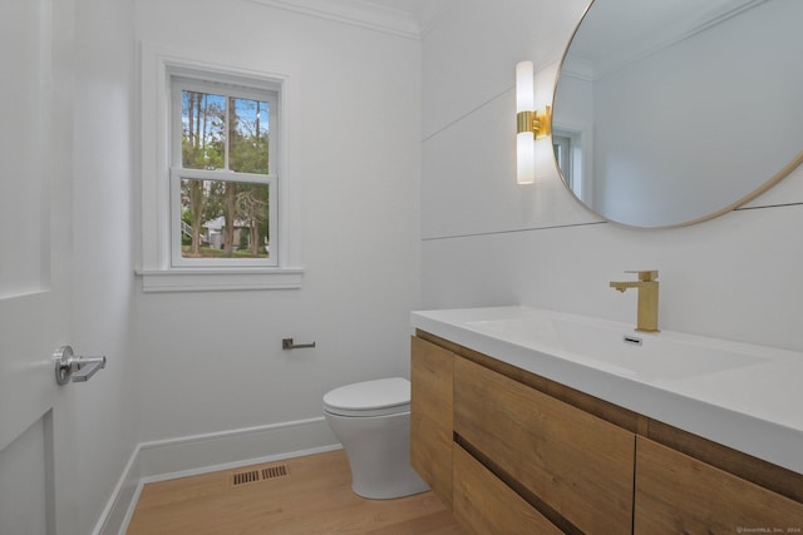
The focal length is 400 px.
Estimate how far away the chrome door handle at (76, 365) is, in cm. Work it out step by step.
Edge pixels: (54, 362), (106, 362)
Actual size ≈ 9.2 cm
Size in pixels = 106 − 54 = 52 px
Depth = focal length × actual size / size in pixels = 400 × 9.2 / 52 = 70.8 cm
